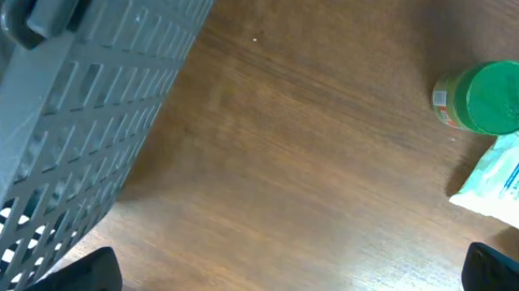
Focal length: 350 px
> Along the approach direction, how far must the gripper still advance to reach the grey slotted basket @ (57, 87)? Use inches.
3.0in.
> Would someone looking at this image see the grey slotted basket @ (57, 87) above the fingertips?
Yes.
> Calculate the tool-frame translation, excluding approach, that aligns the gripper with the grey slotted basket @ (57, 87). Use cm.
Left: 10.3cm and up: 2.7cm.
